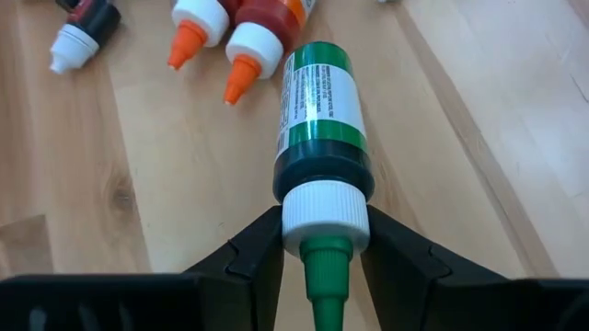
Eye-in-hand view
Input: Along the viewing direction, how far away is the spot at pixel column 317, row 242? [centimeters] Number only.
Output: 8.3
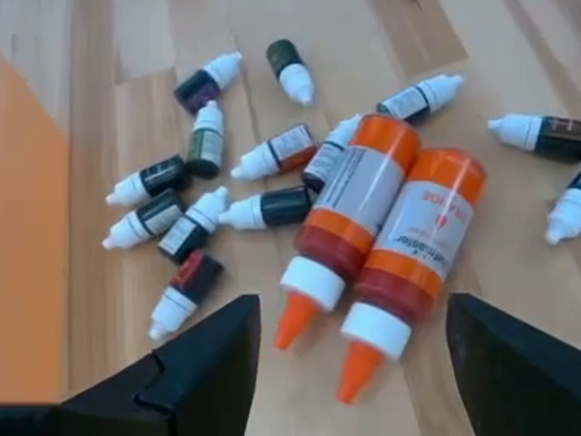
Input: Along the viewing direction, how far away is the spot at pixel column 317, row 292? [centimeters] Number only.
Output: 20.7
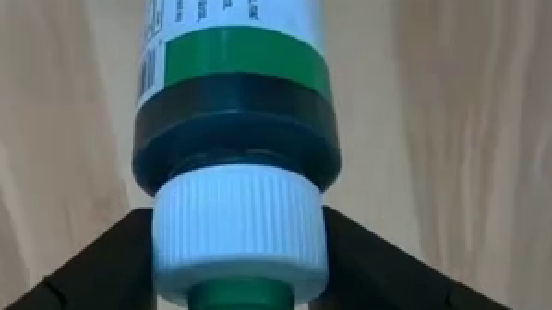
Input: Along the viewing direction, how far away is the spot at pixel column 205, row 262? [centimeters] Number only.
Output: 8.2
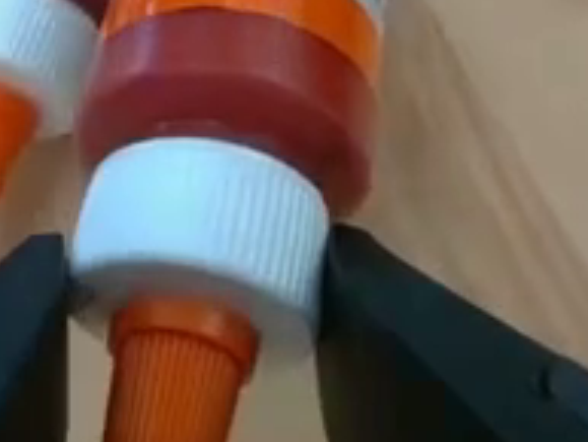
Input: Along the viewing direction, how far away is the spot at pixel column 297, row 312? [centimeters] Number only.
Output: 9.8
